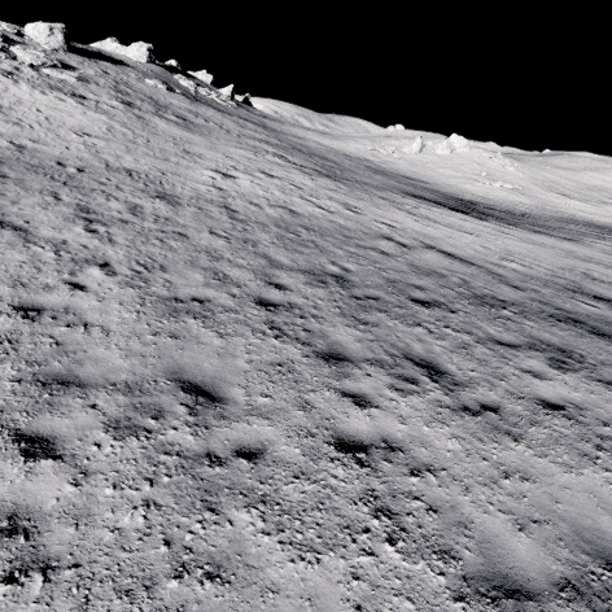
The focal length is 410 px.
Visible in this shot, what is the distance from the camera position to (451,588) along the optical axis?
419cm

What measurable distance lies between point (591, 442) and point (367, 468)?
396 centimetres

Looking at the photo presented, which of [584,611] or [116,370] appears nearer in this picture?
[584,611]

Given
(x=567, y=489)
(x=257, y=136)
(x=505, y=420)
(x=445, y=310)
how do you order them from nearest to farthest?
(x=567, y=489)
(x=505, y=420)
(x=445, y=310)
(x=257, y=136)

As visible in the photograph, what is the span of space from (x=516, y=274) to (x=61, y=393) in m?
14.3

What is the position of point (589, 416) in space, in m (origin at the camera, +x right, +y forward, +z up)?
(5.02, 7.15, -1.94)

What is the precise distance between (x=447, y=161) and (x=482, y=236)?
133 feet

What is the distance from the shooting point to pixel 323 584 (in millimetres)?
4079

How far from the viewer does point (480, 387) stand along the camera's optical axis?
747 centimetres

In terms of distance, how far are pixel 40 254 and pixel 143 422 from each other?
5787 mm

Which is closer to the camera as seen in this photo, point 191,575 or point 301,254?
point 191,575

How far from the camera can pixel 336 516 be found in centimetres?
472

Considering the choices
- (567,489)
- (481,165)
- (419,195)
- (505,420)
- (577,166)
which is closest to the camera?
(567,489)

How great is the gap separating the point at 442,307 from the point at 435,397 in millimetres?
4087

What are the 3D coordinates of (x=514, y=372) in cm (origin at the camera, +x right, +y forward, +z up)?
(417, 812, -131)

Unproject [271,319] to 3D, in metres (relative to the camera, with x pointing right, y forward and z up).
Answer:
(-0.66, 8.48, -0.24)

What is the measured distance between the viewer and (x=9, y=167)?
14410 millimetres

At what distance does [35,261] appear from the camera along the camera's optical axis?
8973 mm

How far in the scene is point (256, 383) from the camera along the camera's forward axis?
659cm

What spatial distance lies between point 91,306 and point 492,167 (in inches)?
2301

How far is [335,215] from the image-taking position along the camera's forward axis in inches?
686

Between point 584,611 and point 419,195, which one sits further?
point 419,195

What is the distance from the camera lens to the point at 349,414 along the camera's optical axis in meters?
6.26
